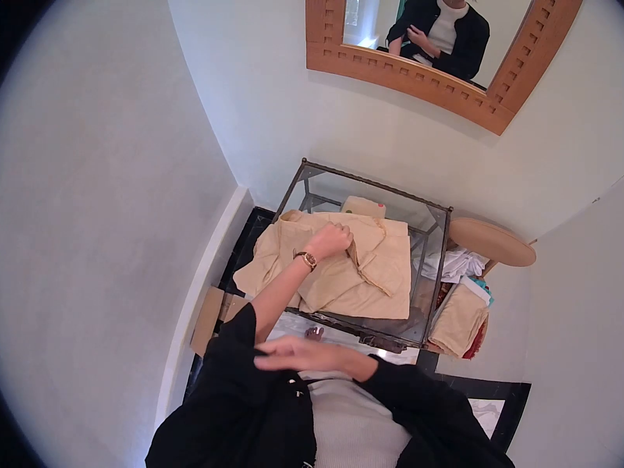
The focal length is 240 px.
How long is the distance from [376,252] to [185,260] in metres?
0.906

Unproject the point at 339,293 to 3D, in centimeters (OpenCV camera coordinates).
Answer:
(7.5, 16.6, 65.2)

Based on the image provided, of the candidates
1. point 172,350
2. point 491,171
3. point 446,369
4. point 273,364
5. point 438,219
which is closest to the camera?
point 273,364

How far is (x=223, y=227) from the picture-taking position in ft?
4.263

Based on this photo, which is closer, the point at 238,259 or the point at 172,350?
the point at 172,350

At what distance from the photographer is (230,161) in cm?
119.1

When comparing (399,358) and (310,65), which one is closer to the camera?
(310,65)

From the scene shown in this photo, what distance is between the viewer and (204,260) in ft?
4.005

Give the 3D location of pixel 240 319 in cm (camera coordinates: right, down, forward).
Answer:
(-11.6, 13.4, 35.4)

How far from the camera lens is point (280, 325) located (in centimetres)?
140.6

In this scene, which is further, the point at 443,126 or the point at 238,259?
the point at 238,259

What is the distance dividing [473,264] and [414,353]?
0.785m

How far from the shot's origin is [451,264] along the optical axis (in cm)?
84.5

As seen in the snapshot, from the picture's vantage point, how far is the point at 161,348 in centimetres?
101.0

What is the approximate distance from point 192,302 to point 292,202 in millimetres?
921

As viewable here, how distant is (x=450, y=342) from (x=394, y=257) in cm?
44.1

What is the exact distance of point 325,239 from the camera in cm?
51.7

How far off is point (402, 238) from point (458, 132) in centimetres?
36.8

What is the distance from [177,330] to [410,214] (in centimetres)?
132.5

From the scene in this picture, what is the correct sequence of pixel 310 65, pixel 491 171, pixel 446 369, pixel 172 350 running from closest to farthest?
1. pixel 310 65
2. pixel 491 171
3. pixel 172 350
4. pixel 446 369

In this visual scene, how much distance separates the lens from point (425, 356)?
1282 mm

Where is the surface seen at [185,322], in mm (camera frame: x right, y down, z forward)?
(-701, 469, 1115)

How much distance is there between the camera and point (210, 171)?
1.062m
